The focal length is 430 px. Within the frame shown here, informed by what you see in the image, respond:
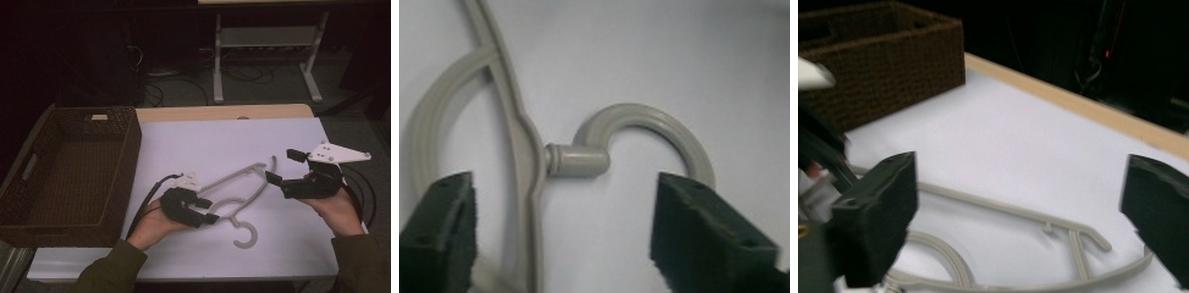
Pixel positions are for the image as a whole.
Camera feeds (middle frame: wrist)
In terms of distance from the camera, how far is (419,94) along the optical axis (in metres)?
0.18

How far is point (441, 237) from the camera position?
7.2 centimetres

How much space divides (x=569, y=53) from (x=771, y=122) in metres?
0.12

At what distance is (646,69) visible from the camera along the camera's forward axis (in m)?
0.25

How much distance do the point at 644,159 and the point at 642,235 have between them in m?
0.04

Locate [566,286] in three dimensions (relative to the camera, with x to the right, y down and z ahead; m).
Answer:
(-0.011, 0.053, 0.159)

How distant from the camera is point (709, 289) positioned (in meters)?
0.08

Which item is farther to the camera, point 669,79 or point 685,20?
point 685,20

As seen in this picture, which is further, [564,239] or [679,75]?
[679,75]

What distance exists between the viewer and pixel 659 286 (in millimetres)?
173

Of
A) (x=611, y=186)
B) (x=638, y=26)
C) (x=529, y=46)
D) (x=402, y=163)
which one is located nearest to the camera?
(x=402, y=163)

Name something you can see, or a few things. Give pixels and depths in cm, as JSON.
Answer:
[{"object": "curved hook", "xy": [642, 116], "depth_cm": 22.0}]

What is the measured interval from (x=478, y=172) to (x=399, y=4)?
0.11 metres

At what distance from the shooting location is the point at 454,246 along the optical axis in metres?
0.08

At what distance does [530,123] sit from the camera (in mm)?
193

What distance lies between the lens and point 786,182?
23.3 cm

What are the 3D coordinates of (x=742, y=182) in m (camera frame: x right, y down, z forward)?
(0.072, 0.018, 0.222)

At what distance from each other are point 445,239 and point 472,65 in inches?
5.82
